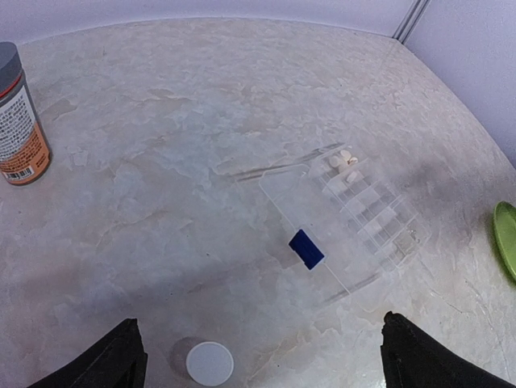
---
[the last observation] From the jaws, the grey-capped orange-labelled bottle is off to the left as seen in the photo.
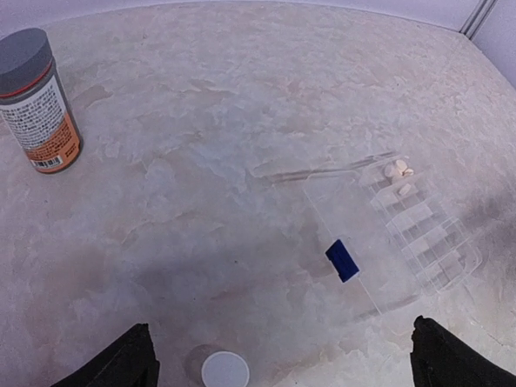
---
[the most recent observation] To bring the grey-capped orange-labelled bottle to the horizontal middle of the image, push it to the right.
